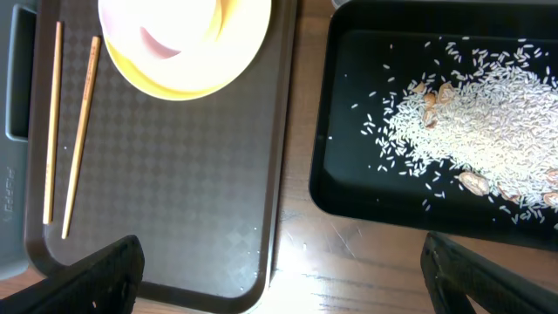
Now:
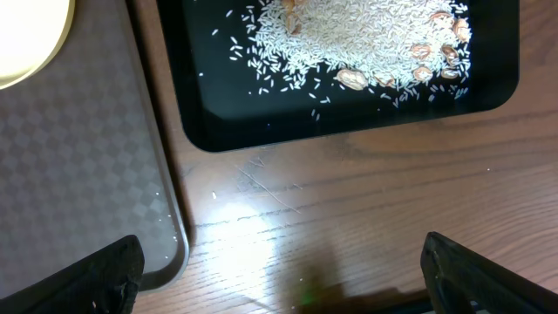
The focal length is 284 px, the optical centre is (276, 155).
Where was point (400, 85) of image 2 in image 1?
[524, 203]
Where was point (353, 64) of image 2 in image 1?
[478, 170]
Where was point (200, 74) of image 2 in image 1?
[330, 137]
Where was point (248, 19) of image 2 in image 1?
[387, 103]
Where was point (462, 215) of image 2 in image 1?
out of view
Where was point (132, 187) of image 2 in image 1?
[236, 215]
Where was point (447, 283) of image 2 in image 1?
on the gripper
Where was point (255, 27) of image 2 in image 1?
[392, 111]
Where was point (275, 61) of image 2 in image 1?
[402, 146]
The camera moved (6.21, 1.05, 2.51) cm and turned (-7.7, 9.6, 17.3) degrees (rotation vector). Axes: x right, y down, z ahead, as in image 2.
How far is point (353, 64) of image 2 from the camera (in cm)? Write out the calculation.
Same point in image 1: (478, 170)
Lens distortion: small
Corrected for the turn = (478, 170) rotated by (7.7, -9.6, -17.3) degrees = (407, 83)
Parallax in x = 407 - 353 = 54 px
Pixels from centre = 407 - 276 = 131 px
Depth = (focal length * move right - pixels from centre * move ahead) / parallax = (284 * 6.21 - 131 * 2.51) / 54 = (1763.64 - 328.81) / 54 = 1434.83 / 54 = 26.6 cm
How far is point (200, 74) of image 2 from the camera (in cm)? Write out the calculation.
Same point in image 1: (330, 137)
Lens distortion: small
Corrected for the turn = (330, 137) rotated by (7.7, -9.6, -17.3) degrees = (269, 91)
Parallax in x = 269 - 200 = 69 px
Pixels from centre = 269 - 276 = -7 px
Depth = (focal length * move right - pixels from centre * move ahead) / parallax = (284 * 6.21 - (-7) * 2.51) / 69 = (1763.64 - (-17.57)) / 69 = 1781.21 / 69 = 25.8 cm
